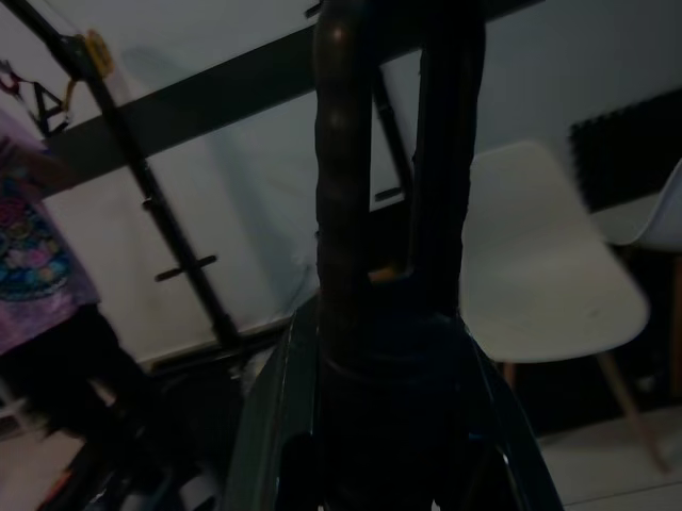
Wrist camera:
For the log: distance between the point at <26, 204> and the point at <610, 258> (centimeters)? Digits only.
158.6
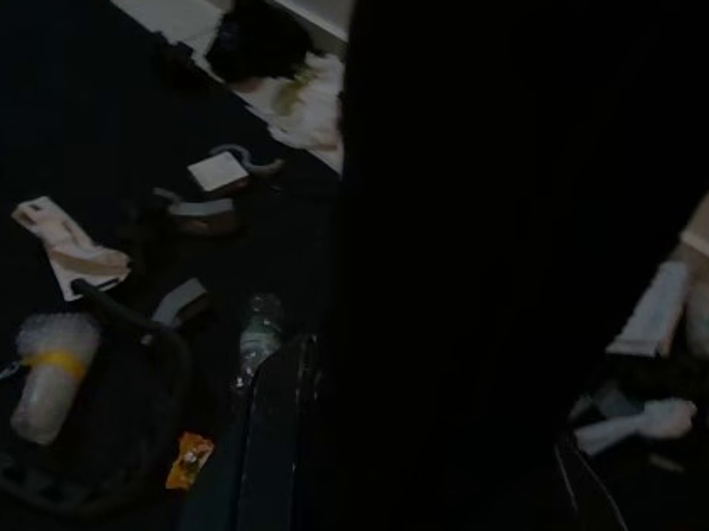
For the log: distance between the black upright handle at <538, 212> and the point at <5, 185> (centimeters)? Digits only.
116.7
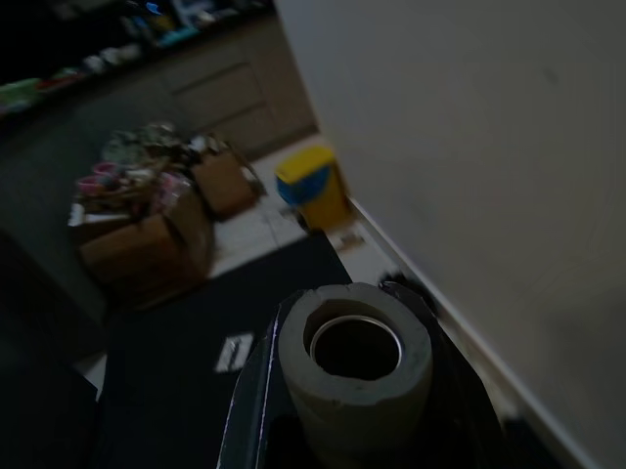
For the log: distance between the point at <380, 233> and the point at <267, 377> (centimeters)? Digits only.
132.3
